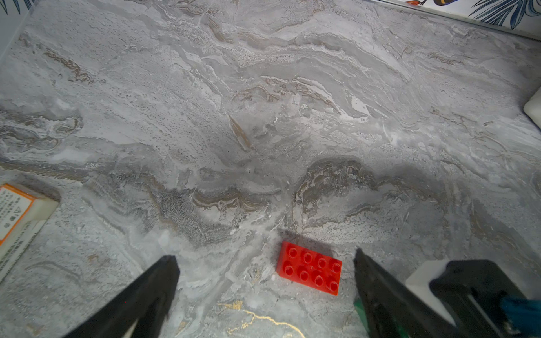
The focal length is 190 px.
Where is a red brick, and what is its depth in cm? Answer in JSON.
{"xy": [310, 267], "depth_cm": 19.8}
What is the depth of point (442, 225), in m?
0.25
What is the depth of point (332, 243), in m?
0.23
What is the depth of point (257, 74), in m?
0.28
